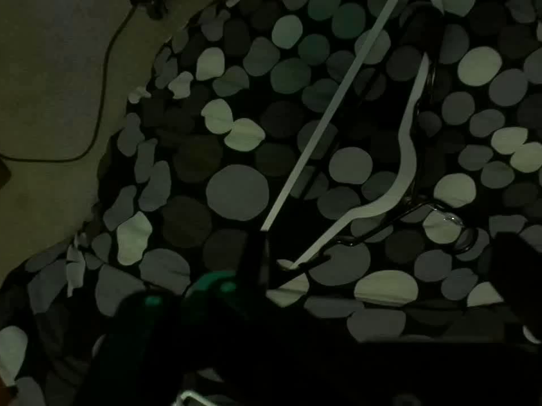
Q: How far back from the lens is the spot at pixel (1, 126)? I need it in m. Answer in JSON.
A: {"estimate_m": 1.37}
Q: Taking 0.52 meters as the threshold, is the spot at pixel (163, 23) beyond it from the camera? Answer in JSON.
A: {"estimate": true}
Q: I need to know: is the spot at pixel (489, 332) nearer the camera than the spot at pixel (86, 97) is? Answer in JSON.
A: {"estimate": true}
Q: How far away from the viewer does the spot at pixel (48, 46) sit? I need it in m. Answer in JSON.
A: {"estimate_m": 1.29}
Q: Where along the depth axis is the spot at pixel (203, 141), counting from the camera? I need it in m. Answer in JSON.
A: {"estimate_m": 0.58}
